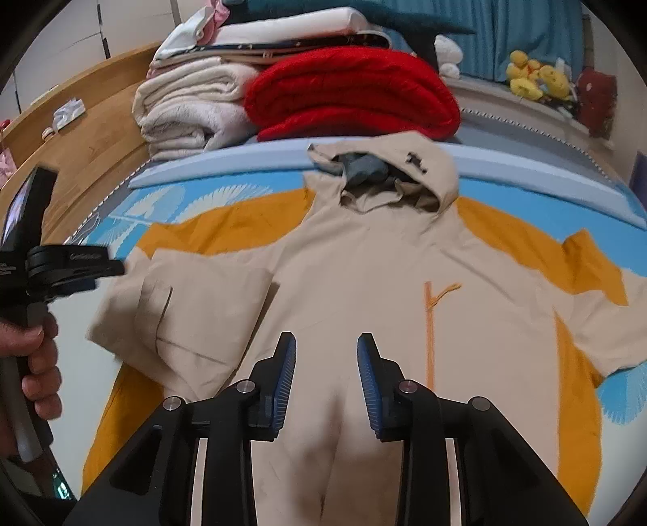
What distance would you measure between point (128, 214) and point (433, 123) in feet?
2.846

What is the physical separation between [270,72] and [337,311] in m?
0.607

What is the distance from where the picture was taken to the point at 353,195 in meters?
0.372

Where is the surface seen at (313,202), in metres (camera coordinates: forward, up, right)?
(0.357, 0.106, -0.016)

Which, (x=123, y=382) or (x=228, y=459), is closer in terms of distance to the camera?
(x=228, y=459)

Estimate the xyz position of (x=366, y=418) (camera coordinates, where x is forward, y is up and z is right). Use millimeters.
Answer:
(189, -125, 36)

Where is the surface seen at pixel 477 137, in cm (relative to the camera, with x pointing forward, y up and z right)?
(57.6, 41.8, 46.9)

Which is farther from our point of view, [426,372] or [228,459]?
[426,372]

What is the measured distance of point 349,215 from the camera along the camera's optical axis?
13.80 inches

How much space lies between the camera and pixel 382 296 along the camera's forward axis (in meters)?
0.270

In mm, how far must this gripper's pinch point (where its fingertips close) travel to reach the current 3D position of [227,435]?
79

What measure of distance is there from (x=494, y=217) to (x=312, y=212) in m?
0.291

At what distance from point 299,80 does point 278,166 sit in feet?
0.780

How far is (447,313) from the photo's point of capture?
0.247 meters

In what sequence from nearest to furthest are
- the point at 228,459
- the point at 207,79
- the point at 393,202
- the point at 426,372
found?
the point at 228,459
the point at 426,372
the point at 393,202
the point at 207,79

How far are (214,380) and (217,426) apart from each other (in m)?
0.192

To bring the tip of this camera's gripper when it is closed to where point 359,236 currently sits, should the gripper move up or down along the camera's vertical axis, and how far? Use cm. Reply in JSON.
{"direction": "up", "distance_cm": 8.7}

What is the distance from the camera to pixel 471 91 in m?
0.695

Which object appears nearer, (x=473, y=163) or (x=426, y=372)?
(x=426, y=372)

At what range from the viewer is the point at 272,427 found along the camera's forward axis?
6.6 centimetres

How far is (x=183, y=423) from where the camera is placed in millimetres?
61

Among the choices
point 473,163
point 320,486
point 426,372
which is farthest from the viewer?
point 473,163

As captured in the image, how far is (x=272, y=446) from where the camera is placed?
7.01 inches

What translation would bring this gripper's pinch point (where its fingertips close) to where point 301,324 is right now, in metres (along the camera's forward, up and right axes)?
(0.129, -0.016, -0.025)

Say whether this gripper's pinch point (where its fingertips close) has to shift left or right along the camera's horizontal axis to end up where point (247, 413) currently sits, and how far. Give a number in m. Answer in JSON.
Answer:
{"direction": "left", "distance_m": 0.026}

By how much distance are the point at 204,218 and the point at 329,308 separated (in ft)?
1.007

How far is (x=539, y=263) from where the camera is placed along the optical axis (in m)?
0.262
